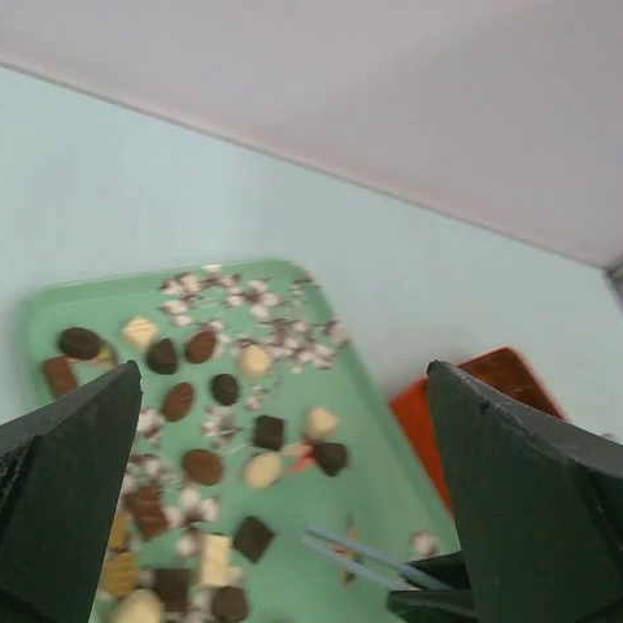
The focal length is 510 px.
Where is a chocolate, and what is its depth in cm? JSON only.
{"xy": [253, 537], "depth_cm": 38.5}
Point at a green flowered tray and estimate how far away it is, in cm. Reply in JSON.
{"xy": [268, 304], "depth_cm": 54.1}
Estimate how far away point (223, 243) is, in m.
0.571
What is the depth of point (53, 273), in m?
0.458
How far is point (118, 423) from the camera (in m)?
0.131
